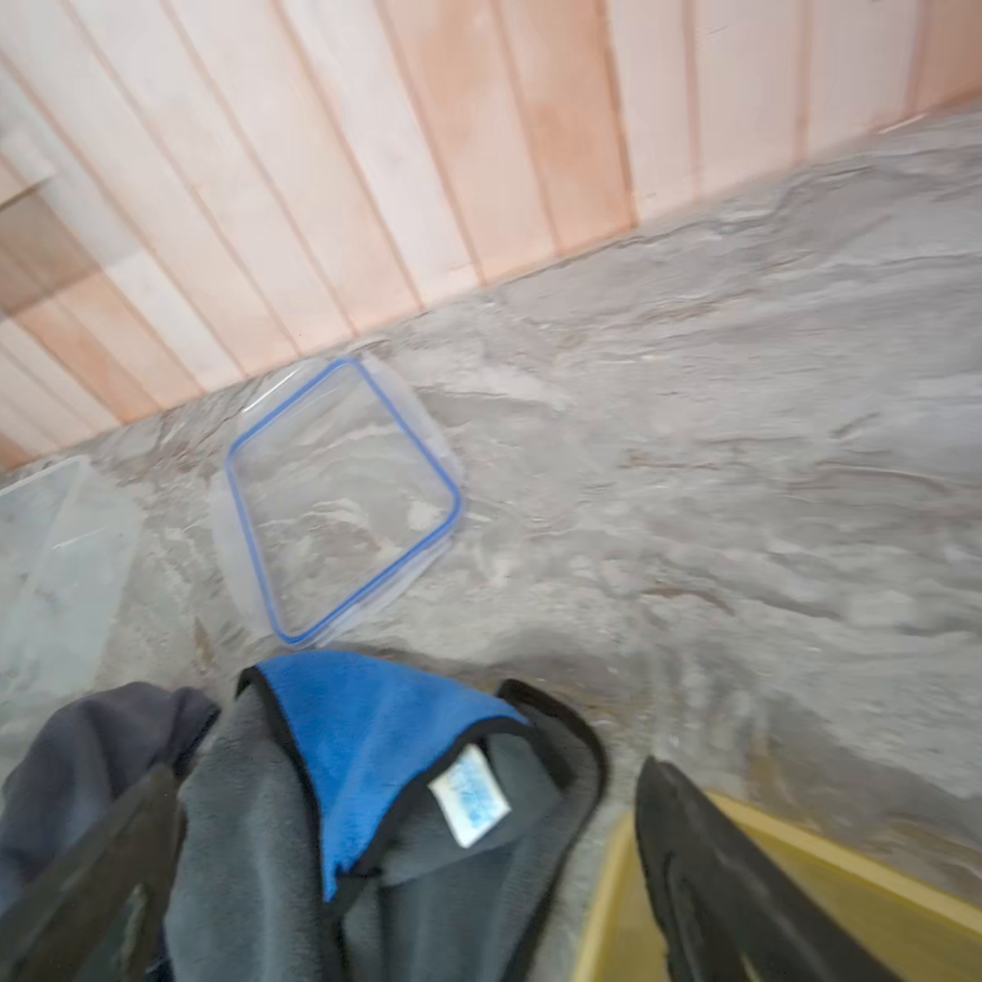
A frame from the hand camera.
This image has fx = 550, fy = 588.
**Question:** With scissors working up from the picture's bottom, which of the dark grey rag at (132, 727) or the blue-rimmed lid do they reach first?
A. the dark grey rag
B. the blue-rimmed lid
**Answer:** A

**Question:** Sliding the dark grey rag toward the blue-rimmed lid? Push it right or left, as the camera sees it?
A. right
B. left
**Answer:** A

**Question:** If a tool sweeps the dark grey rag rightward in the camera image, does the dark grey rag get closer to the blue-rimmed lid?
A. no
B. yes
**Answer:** B

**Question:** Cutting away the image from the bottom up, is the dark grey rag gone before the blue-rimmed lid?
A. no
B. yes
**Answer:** B

